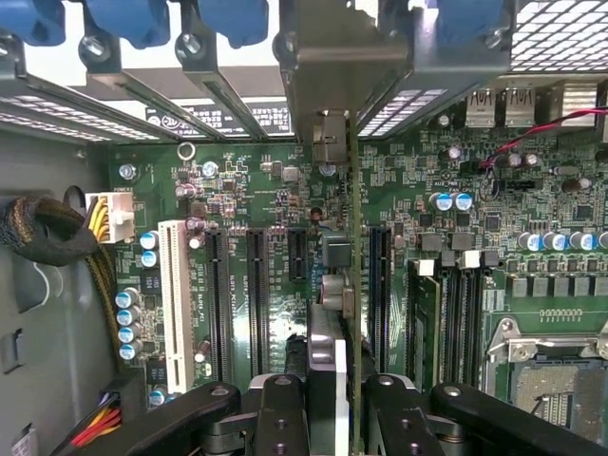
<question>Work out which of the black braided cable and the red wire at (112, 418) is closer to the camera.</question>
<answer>The black braided cable is in front.</answer>
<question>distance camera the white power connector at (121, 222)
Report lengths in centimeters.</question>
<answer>Its depth is about 17.0 cm.</answer>
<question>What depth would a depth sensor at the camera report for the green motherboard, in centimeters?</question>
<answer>It's about 19.1 cm away.</answer>
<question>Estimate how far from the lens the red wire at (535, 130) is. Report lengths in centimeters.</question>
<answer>About 14.4 cm from the camera.</answer>
